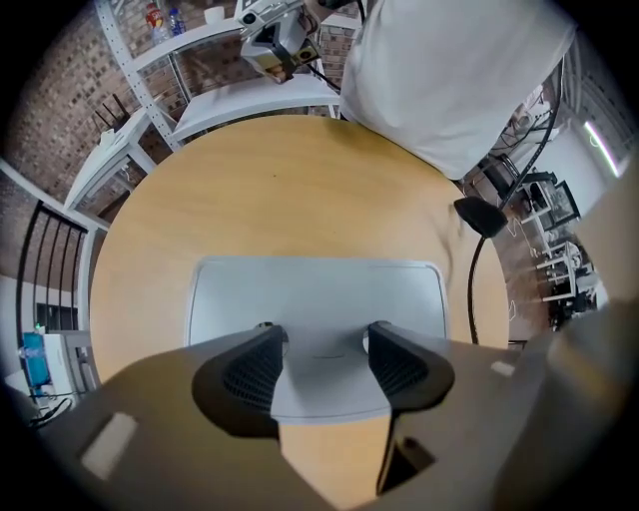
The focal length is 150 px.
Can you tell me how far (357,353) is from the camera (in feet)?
0.305

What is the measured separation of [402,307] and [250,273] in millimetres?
114

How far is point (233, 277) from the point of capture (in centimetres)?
10.1

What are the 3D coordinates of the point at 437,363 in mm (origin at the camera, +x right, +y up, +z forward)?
(36, -35, 35)

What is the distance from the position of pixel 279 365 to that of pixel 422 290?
0.114 m

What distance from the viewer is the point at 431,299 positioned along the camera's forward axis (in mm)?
102

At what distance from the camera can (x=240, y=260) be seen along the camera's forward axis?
0.104m

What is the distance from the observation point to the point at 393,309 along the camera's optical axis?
0.328 feet

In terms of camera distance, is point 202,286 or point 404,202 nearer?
point 202,286

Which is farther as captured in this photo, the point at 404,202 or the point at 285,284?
the point at 404,202

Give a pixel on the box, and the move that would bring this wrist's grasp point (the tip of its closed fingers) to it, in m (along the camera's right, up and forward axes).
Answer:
[316, 295], offset (-0.013, 0.025, -0.009)

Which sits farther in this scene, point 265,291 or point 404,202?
point 404,202

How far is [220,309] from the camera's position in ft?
0.313

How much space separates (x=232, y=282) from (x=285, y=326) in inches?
1.97

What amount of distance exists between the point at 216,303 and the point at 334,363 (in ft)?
0.316

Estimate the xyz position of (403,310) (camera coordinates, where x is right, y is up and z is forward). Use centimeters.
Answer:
(6.0, -4.2, 10.0)

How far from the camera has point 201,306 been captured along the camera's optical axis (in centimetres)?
9.5

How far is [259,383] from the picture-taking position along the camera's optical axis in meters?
0.055
